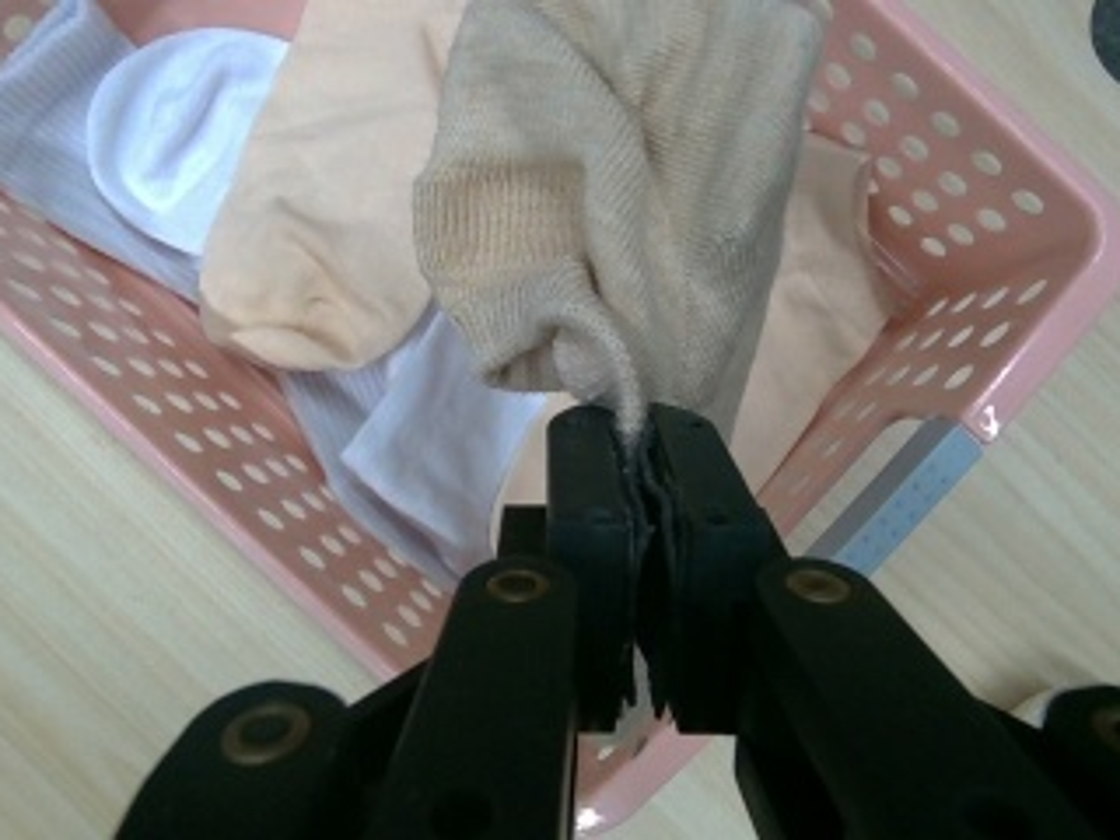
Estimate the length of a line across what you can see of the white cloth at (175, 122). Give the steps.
Actual size ≈ 4.8 cm
Opposite edges: (100, 91), (239, 149)
Apparent size = sqrt((239 - 100)^2 + (149 - 91)^2) = 151 px
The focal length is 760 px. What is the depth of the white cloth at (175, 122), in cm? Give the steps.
Distance from the camera = focal length * actual size / apparent size = 760 * 4.8 / 151 = 24.2 cm
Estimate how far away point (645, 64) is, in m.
0.111
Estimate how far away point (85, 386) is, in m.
0.188
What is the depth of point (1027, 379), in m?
0.188
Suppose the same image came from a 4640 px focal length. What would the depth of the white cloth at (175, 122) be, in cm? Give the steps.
Distance from the camera = focal length * actual size / apparent size = 4640 * 4.8 / 151 = 147.5 cm
